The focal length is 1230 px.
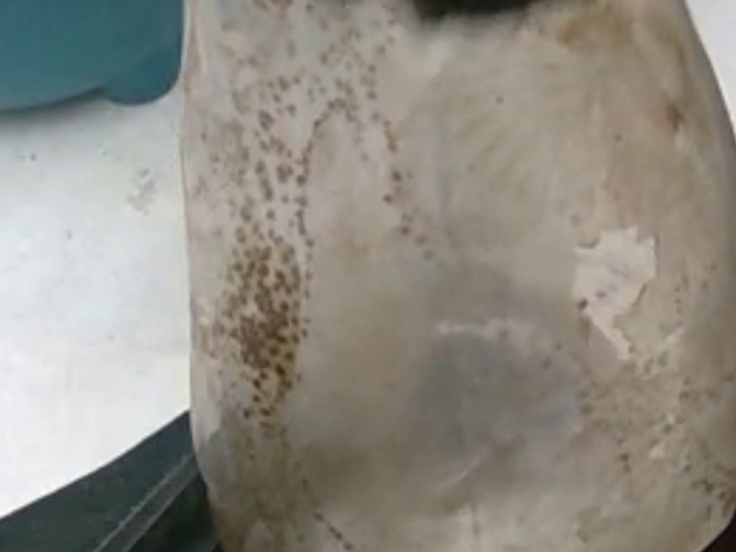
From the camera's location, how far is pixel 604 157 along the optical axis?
8.8cm

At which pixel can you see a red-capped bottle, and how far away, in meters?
(468, 304), 0.090 meters

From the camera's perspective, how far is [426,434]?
9.4cm

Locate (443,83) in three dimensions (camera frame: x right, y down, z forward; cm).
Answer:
(0.5, -1.3, 8.3)

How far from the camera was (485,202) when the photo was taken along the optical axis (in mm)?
87

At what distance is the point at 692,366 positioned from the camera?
0.096 m

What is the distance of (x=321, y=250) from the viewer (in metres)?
0.090

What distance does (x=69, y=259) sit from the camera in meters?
0.473

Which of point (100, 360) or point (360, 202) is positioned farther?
point (100, 360)

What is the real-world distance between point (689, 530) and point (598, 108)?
0.039 meters

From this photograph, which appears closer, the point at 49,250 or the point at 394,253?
the point at 394,253

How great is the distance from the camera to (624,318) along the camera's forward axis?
0.302 feet

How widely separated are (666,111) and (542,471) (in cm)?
2.9

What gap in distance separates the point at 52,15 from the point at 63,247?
0.289ft

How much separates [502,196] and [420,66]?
11 millimetres

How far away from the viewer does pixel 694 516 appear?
4.01 inches

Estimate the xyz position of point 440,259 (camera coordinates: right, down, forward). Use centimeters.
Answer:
(0.5, -0.1, 8.8)

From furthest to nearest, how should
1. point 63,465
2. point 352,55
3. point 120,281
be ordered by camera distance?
1. point 120,281
2. point 63,465
3. point 352,55
